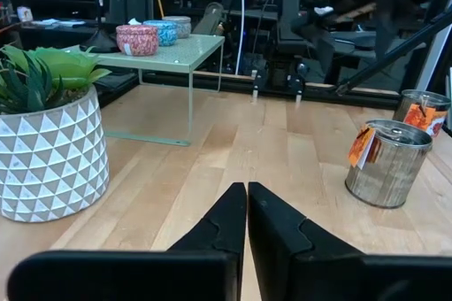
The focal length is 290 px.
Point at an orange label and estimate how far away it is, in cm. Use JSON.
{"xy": [361, 145], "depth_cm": 35.0}
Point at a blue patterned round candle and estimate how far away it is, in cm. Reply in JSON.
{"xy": [166, 27], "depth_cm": 51.2}
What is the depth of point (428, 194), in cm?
38.2
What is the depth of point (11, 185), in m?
0.273
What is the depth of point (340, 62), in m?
1.022
